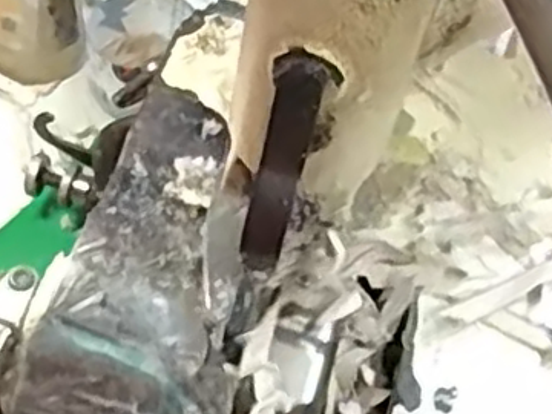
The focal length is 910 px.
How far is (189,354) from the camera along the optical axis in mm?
331

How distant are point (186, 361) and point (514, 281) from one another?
5.06 inches

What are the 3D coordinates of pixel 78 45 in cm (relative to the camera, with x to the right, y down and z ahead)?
(-12.5, -10.2, 55.8)

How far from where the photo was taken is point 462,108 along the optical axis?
16.30 inches

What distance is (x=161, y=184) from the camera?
372 mm

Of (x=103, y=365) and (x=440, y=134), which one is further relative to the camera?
(x=440, y=134)

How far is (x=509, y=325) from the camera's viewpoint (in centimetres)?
35.4

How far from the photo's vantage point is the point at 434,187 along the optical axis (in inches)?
15.03

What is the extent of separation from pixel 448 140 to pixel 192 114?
4.37 inches

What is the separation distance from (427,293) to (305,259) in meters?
0.06

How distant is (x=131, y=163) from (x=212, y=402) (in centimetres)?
10.6

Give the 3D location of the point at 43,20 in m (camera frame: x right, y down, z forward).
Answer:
(-0.138, -0.110, 0.520)

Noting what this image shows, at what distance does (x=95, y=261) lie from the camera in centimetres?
34.1

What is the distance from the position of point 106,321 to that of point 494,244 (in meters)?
0.15

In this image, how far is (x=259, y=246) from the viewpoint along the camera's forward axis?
0.27 meters

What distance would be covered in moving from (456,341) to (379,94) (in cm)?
13.2

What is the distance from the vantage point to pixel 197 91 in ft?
1.30

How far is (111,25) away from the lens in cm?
55.9

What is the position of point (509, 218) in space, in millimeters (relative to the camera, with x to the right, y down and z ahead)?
(91, 4, 374)
